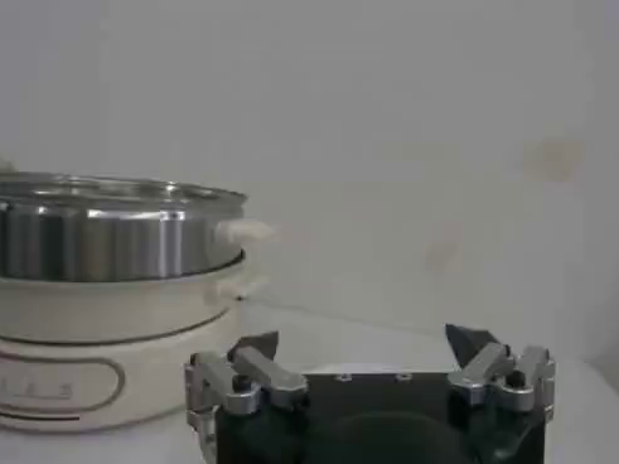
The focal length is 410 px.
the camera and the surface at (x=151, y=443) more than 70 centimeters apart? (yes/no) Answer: no
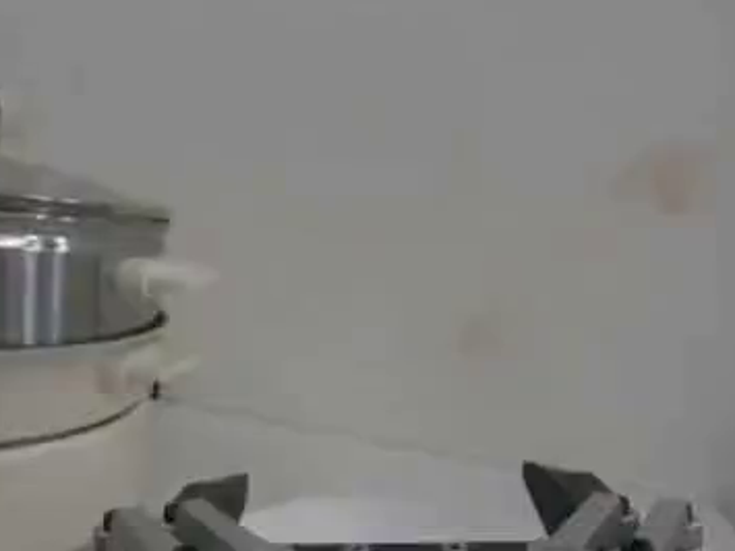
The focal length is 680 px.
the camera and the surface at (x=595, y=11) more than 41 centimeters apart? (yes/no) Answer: yes
